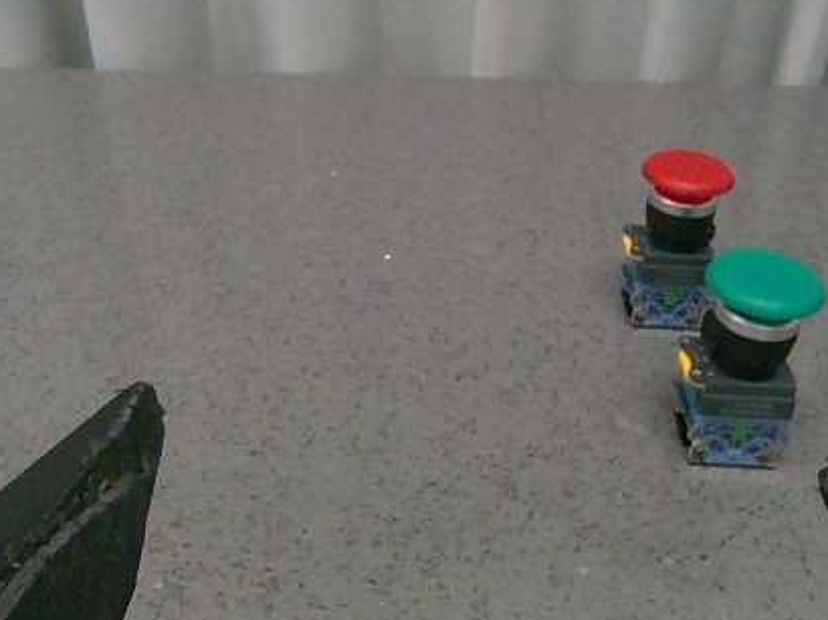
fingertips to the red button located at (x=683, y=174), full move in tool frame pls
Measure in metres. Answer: Move 0.106 metres right, 0.081 metres down and 0.226 metres forward.
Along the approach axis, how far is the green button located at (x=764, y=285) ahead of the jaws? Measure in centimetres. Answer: Around 13.6 centimetres to go.
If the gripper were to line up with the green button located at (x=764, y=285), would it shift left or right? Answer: I'm going with right.
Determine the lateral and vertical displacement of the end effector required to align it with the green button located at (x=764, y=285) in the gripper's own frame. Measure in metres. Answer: Go 0.104 metres right and 0.076 metres down.
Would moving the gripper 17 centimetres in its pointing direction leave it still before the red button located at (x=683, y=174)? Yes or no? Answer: Yes.
